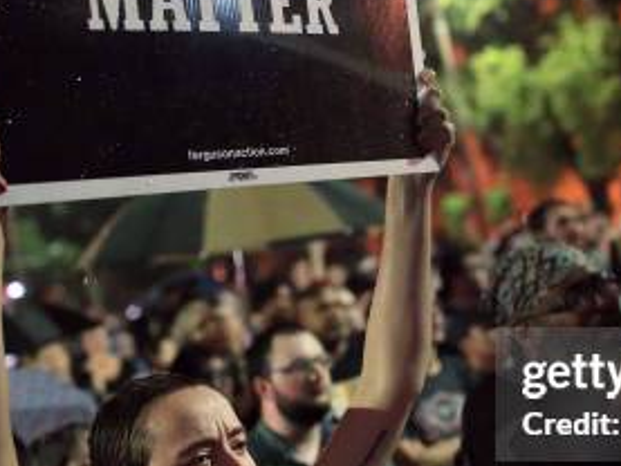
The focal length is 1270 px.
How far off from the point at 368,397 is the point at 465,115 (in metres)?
25.3

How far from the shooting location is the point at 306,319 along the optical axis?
7210 millimetres

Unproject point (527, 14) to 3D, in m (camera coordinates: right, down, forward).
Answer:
(4.62, -4.65, 26.82)

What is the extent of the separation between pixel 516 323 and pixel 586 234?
416cm

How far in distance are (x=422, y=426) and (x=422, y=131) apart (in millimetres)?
3279

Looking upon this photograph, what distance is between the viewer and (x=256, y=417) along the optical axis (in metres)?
5.32

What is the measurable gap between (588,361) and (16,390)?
9.72 ft

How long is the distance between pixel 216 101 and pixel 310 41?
27 cm

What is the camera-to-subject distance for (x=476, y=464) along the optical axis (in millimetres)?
3508

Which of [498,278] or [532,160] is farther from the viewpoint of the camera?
[532,160]

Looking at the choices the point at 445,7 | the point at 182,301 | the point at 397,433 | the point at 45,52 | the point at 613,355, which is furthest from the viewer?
the point at 445,7

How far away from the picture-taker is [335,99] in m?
2.54

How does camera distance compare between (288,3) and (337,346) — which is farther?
(337,346)

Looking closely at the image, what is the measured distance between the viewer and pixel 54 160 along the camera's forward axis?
7.07 ft

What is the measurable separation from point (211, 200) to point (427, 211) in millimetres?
5646

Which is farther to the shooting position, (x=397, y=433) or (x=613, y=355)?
(x=613, y=355)

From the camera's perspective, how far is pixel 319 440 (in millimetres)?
4772

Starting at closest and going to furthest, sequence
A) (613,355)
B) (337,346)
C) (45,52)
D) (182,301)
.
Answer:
(45,52) < (613,355) < (337,346) < (182,301)

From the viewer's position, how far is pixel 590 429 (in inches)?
128

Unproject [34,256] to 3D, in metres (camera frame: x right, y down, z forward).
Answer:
(-11.30, 0.97, 52.73)

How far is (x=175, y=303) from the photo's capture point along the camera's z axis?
10.6 m

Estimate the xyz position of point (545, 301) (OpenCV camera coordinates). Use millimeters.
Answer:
(639, 186, 3421)

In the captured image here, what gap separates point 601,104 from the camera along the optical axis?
25.8 metres
